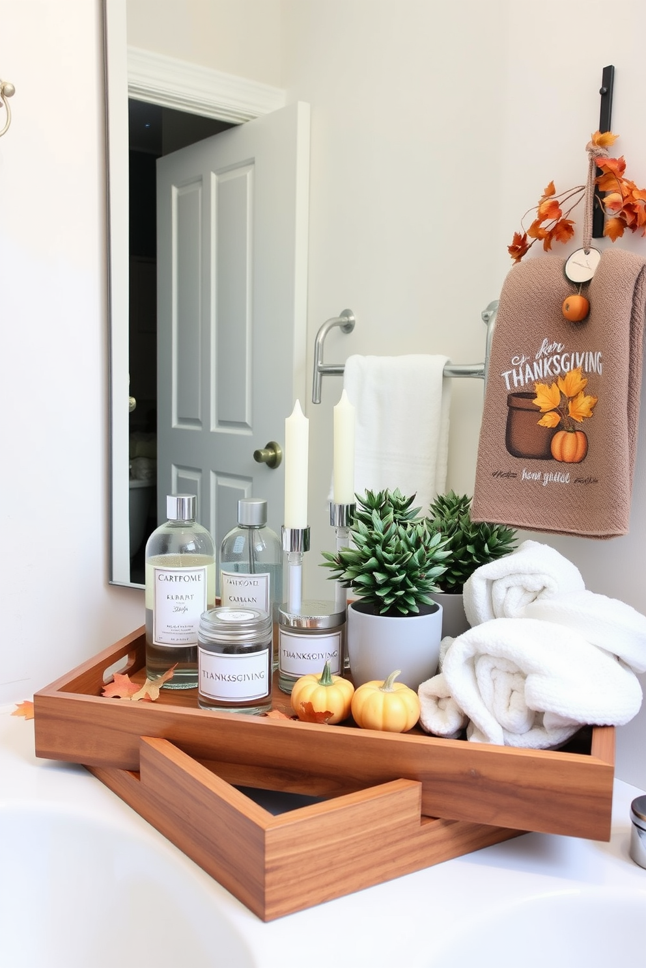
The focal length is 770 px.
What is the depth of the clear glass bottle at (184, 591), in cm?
92.1
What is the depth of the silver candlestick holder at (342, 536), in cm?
94.0
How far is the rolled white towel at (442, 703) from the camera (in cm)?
75.2
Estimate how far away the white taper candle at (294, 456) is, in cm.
91.3
